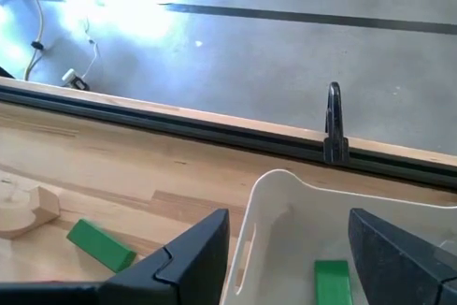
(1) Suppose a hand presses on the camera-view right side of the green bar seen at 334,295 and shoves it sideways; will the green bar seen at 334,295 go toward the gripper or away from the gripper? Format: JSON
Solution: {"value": "toward the gripper"}
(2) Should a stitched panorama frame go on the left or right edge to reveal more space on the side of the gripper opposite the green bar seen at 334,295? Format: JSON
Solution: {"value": "left"}
